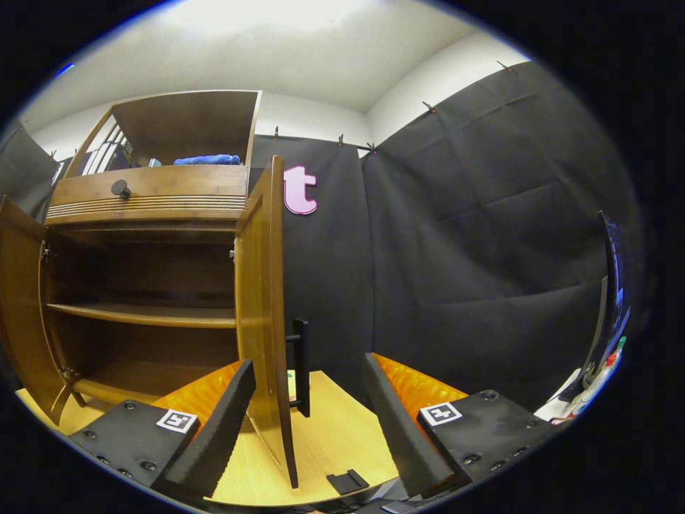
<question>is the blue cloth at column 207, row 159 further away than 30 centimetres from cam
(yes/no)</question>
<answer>yes</answer>
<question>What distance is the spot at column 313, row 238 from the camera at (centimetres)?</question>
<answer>112.4</answer>
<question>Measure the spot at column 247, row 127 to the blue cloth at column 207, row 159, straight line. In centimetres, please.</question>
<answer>37.1</answer>
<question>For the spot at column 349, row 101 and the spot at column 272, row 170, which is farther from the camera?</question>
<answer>spot at column 349, row 101</answer>
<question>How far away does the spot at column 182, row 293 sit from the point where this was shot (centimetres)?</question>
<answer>60.1</answer>
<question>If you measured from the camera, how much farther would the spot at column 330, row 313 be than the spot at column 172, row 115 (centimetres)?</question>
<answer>57.9</answer>
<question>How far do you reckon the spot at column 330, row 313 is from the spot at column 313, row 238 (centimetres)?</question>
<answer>42.8</answer>
